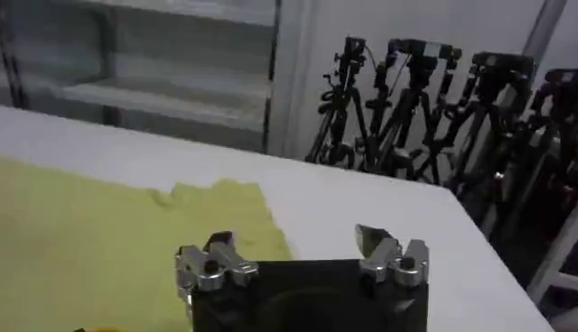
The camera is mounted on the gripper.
Check whether the spot at pixel (190, 32) lies at a greater depth than the shirt at (108, 244). yes
Check whether the spot at pixel (406, 96) lies at a greater depth than the spot at pixel (193, 167). yes
Guess how far the spot at pixel (41, 139) is from the lens. Measure in mm. Close to 591 mm.
If I'm looking through this camera, how far away is the spot at pixel (39, 202)? Measure in mm. Close to 402 mm.
